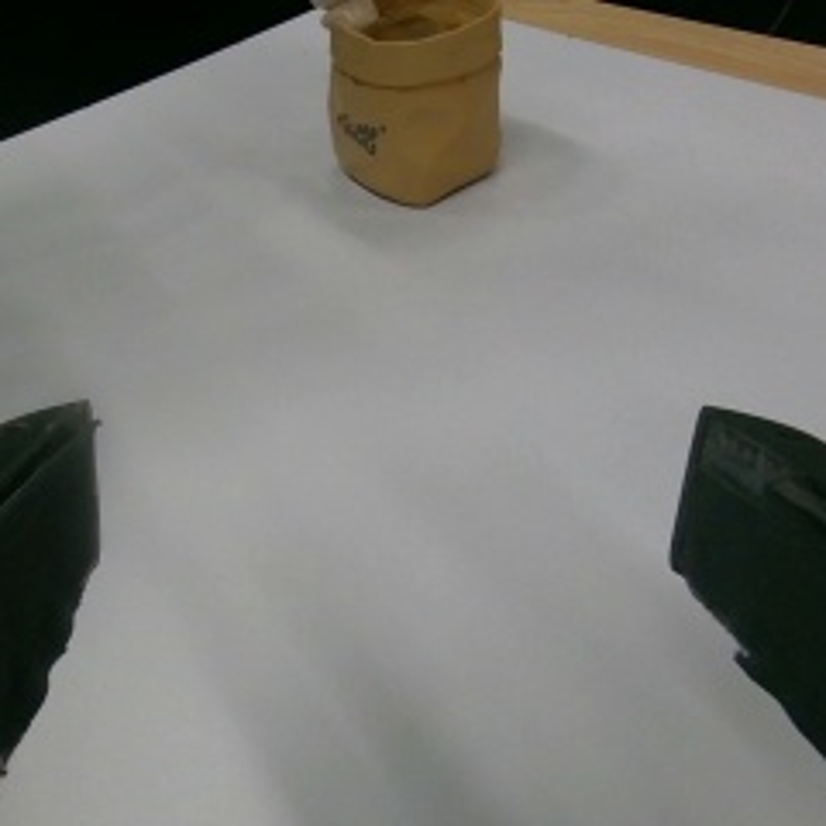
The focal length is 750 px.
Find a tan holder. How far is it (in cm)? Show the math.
Location: (411, 87)
Edges: (328, 103), (497, 103)
Span in the image = 497 − 328 = 169 px
Physical span ≈ 7.6 cm
Depth = focal length × physical span ÷ span in the image = 750 × 7.6 ÷ 169 = 33.7 cm
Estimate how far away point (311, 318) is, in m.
0.307
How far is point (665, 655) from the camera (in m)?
0.188
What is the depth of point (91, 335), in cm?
32.6
